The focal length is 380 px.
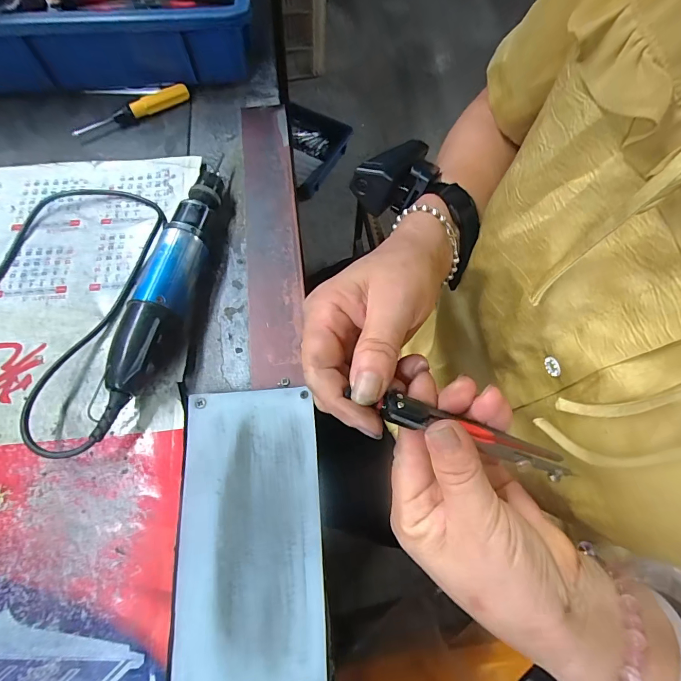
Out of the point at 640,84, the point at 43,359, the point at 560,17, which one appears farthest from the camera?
the point at 43,359

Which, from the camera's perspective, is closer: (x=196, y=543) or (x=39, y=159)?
(x=196, y=543)

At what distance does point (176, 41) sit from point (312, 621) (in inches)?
20.23

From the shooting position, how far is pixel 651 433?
0.17 metres

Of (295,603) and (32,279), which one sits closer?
(295,603)

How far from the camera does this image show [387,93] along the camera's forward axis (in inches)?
55.80

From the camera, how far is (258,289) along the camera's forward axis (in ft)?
1.10

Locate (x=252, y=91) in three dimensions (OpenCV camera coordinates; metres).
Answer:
(-0.100, -0.285, 0.434)

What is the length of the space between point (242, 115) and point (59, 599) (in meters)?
0.45

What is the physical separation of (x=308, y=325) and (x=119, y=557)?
0.21m

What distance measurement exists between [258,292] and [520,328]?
212 mm

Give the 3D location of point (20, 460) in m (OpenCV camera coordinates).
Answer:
(-0.234, 0.088, 0.278)

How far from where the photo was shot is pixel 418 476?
0.20 metres

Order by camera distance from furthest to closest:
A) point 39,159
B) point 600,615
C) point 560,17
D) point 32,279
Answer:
point 39,159
point 32,279
point 560,17
point 600,615

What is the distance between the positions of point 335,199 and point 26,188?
904mm

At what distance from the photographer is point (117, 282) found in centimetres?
33.6

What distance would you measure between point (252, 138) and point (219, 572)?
398 millimetres

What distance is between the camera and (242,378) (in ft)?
1.00

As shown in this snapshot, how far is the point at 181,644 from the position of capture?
23.2 centimetres

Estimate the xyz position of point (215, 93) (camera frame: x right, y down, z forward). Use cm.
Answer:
(-14.1, -28.0, 43.1)

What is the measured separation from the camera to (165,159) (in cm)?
38.4

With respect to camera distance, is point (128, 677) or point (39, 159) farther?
point (39, 159)

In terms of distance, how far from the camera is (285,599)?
24.1cm
